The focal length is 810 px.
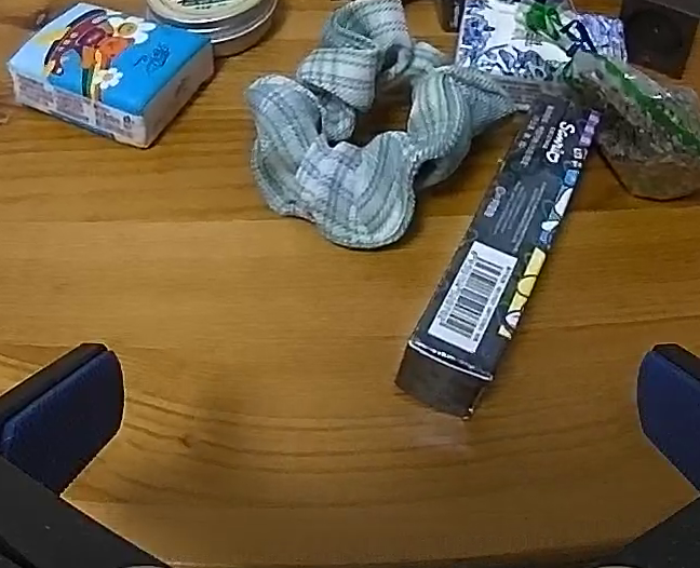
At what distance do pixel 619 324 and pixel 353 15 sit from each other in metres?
0.13

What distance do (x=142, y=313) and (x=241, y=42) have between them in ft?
0.41

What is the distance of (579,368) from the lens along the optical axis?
0.23 m

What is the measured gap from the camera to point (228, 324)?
237 millimetres

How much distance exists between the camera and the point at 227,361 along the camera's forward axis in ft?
0.76

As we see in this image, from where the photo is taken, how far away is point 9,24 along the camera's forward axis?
1.082 ft

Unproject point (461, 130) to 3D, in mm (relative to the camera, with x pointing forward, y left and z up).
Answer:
(237, -34, 46)

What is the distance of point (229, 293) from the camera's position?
0.24 metres

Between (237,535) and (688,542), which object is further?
(237,535)

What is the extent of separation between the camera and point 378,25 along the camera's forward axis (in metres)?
0.25

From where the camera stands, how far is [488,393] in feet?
0.73

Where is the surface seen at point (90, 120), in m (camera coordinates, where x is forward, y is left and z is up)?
(0.278, 0.095, 0.057)

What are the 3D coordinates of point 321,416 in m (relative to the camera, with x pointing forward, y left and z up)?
(0.220, 0.008, -0.036)

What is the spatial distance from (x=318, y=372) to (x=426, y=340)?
38 millimetres

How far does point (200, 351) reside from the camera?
9.14 inches

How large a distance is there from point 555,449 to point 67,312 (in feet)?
0.49

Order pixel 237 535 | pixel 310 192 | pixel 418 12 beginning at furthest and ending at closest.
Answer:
1. pixel 418 12
2. pixel 310 192
3. pixel 237 535

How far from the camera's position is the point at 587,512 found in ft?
0.66

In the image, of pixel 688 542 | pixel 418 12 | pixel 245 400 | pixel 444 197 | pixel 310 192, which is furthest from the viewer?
pixel 418 12

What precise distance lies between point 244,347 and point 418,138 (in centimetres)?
8.1

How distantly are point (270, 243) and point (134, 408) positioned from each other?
0.229 ft

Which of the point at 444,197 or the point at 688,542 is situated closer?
the point at 688,542

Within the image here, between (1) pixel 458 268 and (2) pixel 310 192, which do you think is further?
(2) pixel 310 192
